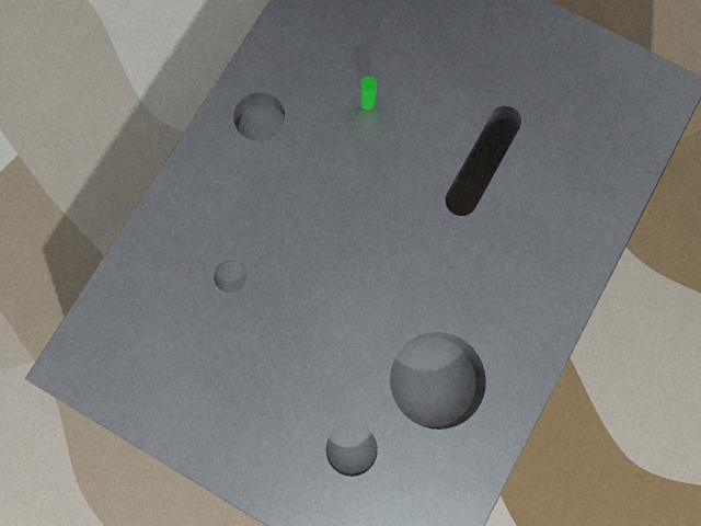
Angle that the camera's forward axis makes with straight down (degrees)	11
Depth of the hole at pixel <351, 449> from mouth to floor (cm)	0.8
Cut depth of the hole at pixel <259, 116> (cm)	1.0
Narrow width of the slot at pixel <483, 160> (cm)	1.1
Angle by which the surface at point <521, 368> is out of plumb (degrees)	90
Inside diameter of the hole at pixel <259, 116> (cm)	1.7
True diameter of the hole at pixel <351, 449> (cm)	1.6
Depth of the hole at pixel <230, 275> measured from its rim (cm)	0.4
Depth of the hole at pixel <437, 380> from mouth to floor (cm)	1.9
